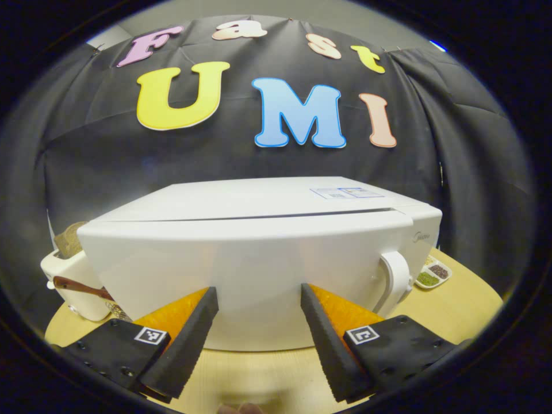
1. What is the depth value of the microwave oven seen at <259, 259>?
5.3 inches
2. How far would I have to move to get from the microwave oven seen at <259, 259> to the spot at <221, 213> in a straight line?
2.4 inches
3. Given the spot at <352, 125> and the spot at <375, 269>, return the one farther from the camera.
the spot at <352, 125>
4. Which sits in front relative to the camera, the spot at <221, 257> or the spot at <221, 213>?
the spot at <221, 257>
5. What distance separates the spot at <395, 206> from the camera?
7.2 inches
